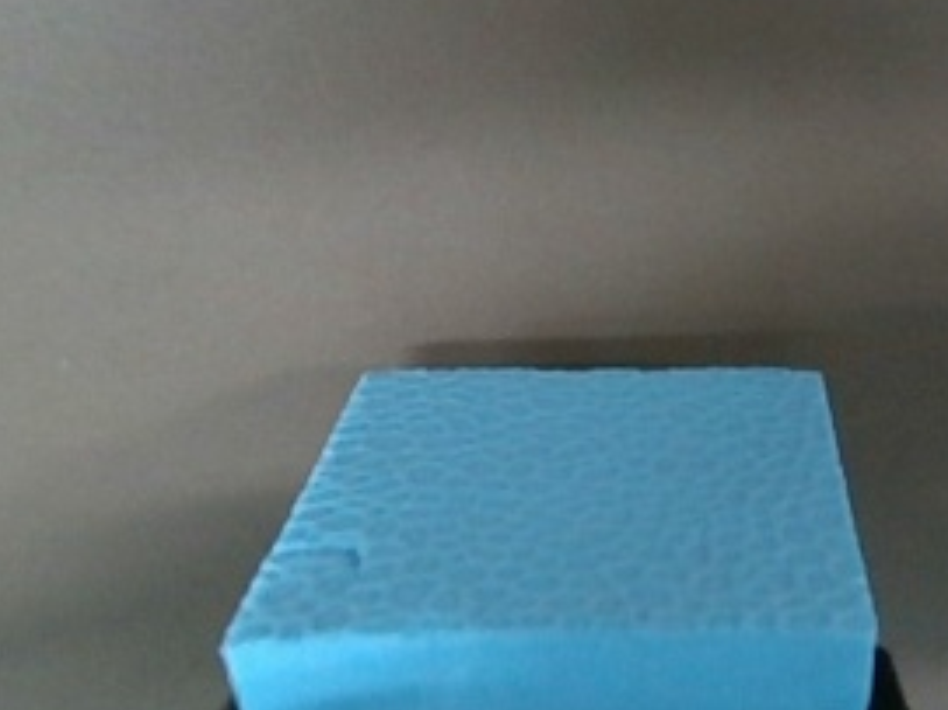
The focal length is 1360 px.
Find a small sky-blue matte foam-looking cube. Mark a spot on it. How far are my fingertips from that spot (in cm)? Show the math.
Where the fingertips would meet: pixel (576, 709), depth ~ 16.4 cm
Small sky-blue matte foam-looking cube: pixel (554, 638), depth ~ 12.3 cm
Forward = object depth - fingertip depth = 12.3 - 16.4 = -4.1 cm
Right of the fingertips ~ 0.1 cm
Down from the fingertips ~ -2.2 cm
Distance = sqrt(forward**2 + right**2 + down**2) = sqrt((-4.1)**2 + 0.1**2 + (-2.2)**2) = 4.7 cm
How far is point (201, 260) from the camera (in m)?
0.18
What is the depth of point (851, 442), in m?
0.19
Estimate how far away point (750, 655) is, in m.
0.12
